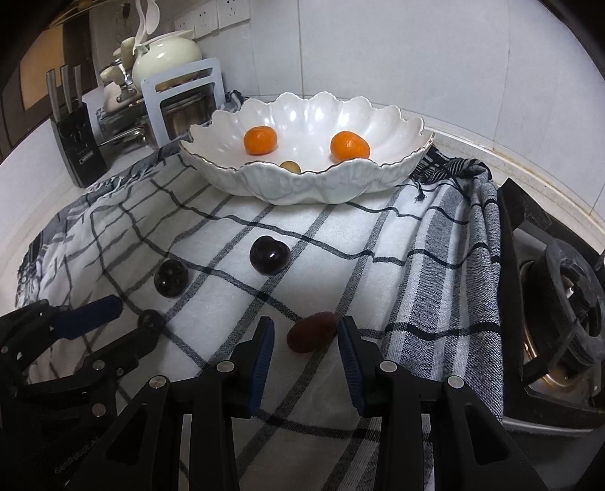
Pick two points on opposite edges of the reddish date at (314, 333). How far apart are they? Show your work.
True size: about 2.1 cm
Opposite edges: (308, 316), (321, 349)
Apparent size = sqrt((321 - 308)^2 + (349 - 316)^2) = 35 px
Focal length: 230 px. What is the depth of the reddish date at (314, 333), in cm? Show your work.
Distance from the camera = focal length * true size / apparent size = 230 * 2.1 / 35 = 13.8 cm
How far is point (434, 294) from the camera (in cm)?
14.1
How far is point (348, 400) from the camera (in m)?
0.109
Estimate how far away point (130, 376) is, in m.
0.114
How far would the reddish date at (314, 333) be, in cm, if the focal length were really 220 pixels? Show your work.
Distance from the camera = focal length * true size / apparent size = 220 * 2.1 / 35 = 13.2 cm
